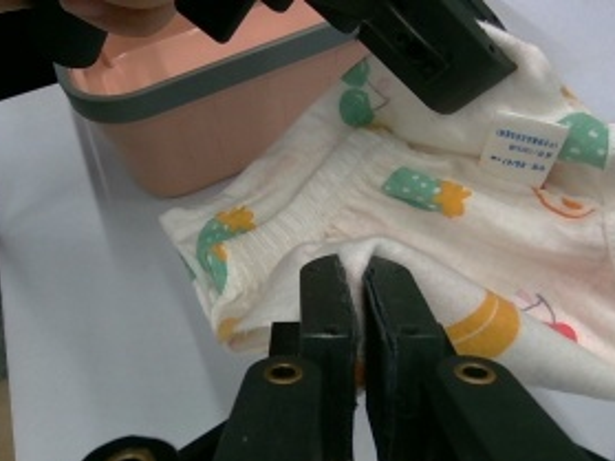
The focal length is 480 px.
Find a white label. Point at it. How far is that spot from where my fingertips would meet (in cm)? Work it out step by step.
Where the fingertips would meet: pixel (347, 292), depth ~ 11.2 cm
White label: pixel (525, 137), depth ~ 12.5 cm
Ahead = object depth - fingertip depth = 12.5 - 11.2 = 1.3 cm
Right of the fingertips ~ 4.7 cm
Down from the fingertips ~ -4.0 cm
Total distance = sqrt(ahead**2 + right**2 + down**2) = sqrt(1.3**2 + 4.7**2 + (-4.0)**2) = 6.3 cm
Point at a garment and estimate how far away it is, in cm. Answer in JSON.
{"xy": [556, 292], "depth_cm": 11.8}
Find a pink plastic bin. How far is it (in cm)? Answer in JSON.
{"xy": [192, 100], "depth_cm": 24.8}
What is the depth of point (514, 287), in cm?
12.0
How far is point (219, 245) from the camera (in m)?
0.168
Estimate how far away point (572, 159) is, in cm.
12.3
